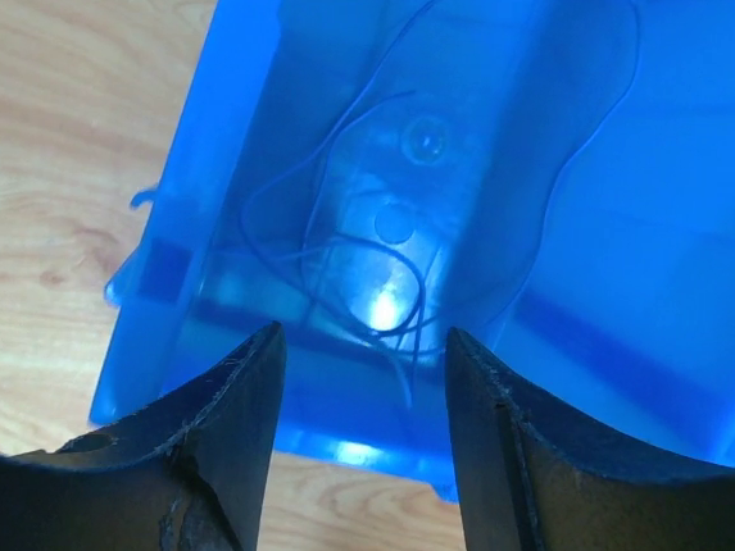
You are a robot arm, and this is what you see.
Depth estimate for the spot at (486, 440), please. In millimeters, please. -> 97 millimetres
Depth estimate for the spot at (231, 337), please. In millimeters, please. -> 209 millimetres
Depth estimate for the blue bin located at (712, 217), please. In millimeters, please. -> 153 millimetres
